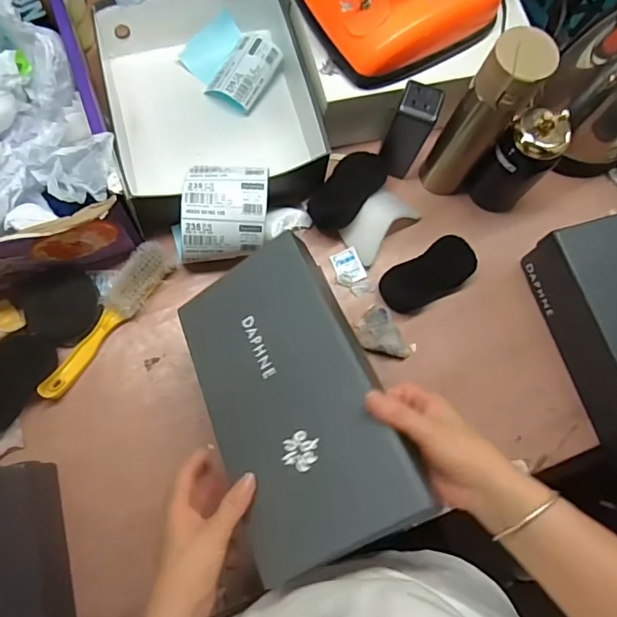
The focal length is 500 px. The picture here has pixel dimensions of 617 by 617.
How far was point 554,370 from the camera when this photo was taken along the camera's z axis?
2.219 ft

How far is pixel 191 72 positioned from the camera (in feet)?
2.41

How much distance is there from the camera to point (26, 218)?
1.709 feet

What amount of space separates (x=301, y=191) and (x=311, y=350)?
31.1 cm

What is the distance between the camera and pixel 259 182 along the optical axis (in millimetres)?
601

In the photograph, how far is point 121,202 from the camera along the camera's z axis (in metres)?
0.55

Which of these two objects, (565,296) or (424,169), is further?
(424,169)

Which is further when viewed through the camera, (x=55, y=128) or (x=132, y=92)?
(x=132, y=92)

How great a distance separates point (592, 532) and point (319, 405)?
0.705 feet

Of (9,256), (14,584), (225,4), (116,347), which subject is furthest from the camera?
(225,4)

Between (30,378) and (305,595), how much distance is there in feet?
1.33

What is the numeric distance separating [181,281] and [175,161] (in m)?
0.18

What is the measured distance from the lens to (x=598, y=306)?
1.992 feet

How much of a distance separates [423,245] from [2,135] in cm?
55.4

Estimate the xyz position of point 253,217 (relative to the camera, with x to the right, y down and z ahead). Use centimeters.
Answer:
(-7.0, -11.0, 59.8)

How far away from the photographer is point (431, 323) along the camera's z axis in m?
0.68

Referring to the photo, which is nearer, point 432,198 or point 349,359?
point 349,359

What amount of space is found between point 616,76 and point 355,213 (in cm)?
35.1

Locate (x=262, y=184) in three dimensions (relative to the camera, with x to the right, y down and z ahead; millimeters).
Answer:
(-59, -151, 600)

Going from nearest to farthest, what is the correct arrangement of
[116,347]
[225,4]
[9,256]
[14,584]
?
[14,584]
[9,256]
[116,347]
[225,4]

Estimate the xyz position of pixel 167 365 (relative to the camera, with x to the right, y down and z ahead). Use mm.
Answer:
(-187, 73, 631)

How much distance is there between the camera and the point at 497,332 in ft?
2.23

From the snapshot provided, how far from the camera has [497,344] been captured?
0.68 metres
